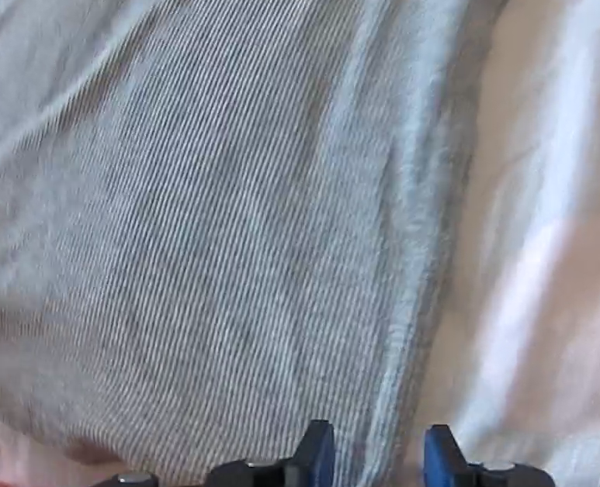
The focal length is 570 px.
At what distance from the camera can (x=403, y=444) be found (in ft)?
0.580

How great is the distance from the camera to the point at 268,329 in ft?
0.642

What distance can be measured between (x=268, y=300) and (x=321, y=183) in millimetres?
44

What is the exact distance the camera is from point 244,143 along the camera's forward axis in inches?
8.33

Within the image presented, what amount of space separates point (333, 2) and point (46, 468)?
0.735ft

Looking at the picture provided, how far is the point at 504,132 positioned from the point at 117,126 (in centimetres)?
15.1

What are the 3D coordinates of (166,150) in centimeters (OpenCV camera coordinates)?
(-5.2, -3.6, 22.1)

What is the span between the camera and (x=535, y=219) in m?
0.178

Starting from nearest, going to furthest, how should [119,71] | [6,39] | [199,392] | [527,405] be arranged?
1. [527,405]
2. [199,392]
3. [119,71]
4. [6,39]

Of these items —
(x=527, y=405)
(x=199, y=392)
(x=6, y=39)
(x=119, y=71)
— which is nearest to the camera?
(x=527, y=405)

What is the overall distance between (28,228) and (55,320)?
4.4cm

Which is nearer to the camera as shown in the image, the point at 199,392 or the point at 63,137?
the point at 199,392

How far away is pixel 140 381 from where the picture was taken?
0.207 m

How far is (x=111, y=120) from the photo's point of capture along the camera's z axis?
0.761ft

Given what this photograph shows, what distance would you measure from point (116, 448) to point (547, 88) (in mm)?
205

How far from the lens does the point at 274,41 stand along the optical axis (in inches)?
8.56

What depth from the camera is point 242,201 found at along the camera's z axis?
20.7 centimetres

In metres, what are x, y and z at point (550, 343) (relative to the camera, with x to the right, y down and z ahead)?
(0.078, 0.031, 0.169)

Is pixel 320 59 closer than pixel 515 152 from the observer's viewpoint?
No

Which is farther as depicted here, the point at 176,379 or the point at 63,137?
the point at 63,137

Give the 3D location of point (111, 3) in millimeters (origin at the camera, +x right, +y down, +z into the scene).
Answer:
(-90, -113, 247)

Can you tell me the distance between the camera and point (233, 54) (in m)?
0.221

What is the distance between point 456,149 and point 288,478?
0.131 meters
